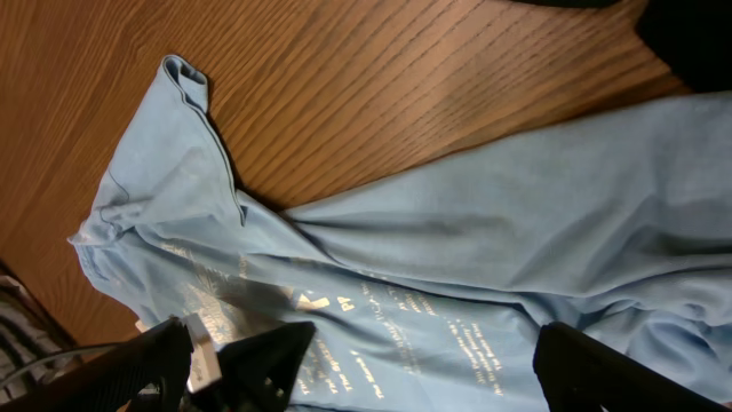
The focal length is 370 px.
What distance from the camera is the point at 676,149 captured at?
19.5 centimetres

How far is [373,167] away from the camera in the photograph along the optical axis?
0.27 meters

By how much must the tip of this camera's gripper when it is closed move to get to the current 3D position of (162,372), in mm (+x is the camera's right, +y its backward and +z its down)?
(-45, 12, 3)

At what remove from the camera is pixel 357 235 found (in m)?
0.30

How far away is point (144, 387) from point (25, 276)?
0.66 metres

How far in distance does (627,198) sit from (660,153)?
0.03 meters

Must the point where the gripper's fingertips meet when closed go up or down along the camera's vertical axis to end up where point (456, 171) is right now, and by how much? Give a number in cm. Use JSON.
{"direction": "up", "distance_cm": 5.7}

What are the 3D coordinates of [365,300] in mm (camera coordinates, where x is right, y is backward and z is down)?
(2, -322, 83)

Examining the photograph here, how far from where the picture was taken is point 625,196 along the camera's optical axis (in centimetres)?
21.6

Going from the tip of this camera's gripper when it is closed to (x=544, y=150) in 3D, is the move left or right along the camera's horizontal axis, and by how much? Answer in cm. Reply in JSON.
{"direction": "right", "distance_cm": 11.1}

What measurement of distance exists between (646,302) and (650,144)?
0.09m

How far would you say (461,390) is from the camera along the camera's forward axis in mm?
320

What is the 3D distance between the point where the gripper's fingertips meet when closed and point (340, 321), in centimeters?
25.9

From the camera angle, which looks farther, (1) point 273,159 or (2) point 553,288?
(1) point 273,159

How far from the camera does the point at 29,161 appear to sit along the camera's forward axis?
43.0 centimetres

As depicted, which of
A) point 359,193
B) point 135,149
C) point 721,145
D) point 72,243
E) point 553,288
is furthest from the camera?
point 72,243

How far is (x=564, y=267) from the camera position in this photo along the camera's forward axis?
23.4 cm

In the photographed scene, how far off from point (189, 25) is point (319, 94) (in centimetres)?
11.9

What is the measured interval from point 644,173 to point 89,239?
544 mm

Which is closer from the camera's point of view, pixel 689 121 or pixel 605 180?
pixel 689 121

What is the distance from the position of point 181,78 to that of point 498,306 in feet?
1.00

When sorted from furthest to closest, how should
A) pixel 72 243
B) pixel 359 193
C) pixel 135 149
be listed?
pixel 72 243 > pixel 135 149 > pixel 359 193

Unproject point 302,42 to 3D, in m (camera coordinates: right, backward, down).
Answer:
(-0.041, -0.254, -0.111)

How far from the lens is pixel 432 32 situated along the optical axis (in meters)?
0.22

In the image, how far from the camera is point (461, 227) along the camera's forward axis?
0.865ft

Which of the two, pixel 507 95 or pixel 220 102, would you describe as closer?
pixel 507 95

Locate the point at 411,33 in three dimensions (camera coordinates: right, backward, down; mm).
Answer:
(30, -227, -105)
